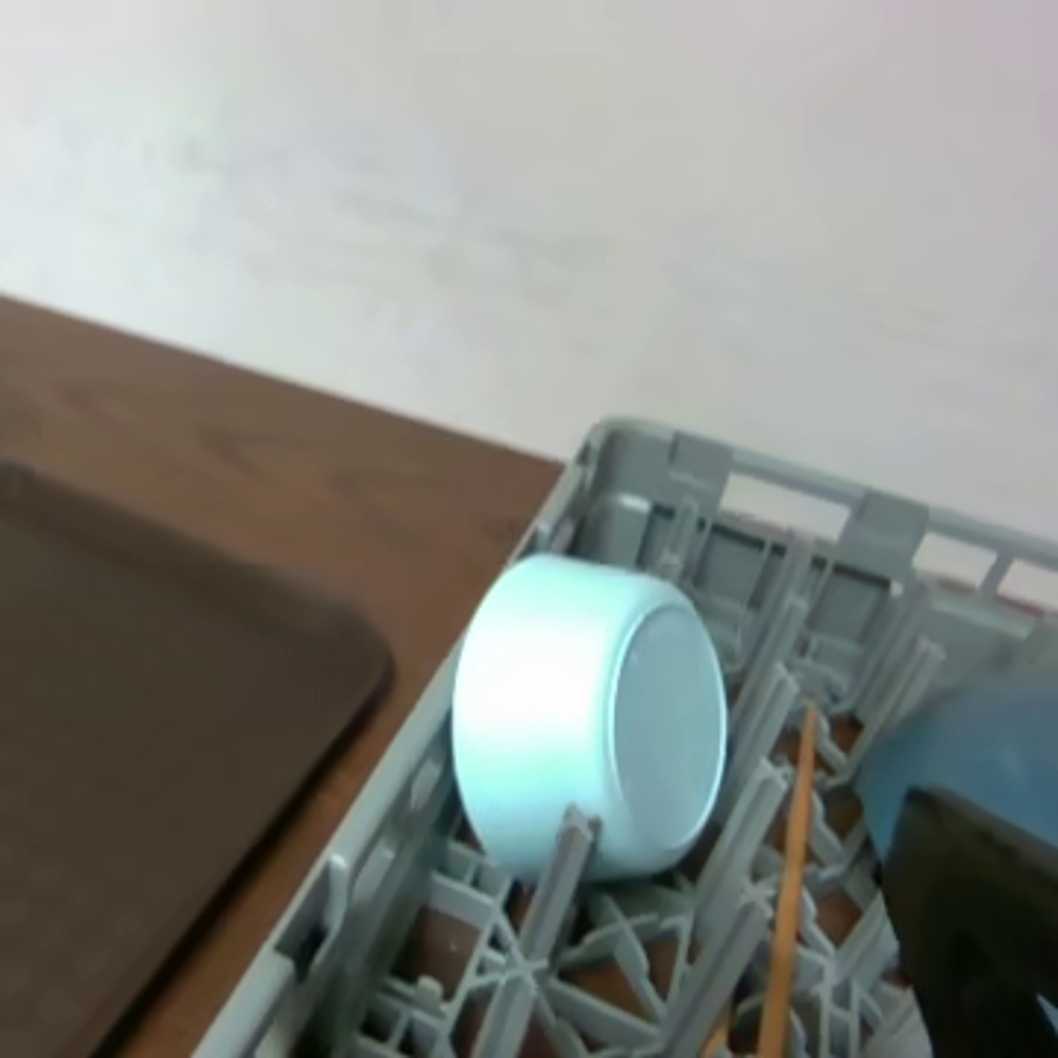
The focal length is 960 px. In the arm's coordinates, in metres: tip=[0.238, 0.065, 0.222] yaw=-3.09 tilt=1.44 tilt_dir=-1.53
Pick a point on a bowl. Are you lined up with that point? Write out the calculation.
Bowl: at (592, 721)
Spot straight below the gripper: below the picture
Gap right in the picture ≈ 0.070 m
Gap up in the picture ≈ 0.155 m
Picture right, in the arm's axes = (cos(yaw), sin(yaw)) = (cos(-3.09), sin(-3.09)) = (-0.999, -0.052)
Picture up, in the arm's axes = (-sin(yaw), cos(yaw)) = (0.052, -0.999)
Move = gap right × picture right + gap up × picture up = 0.070 × (-0.999, -0.052) + 0.155 × (0.052, -0.999) = (-0.062, -0.158) m
New position = tip + move = (0.238, 0.065) + (-0.062, -0.158) = (0.176, -0.093) m
Distance to move = √((-0.062)² + (-0.158)²) = 0.170 m
Lined up (within 0.02 m)? 0.170 ≥ 0.02, so no
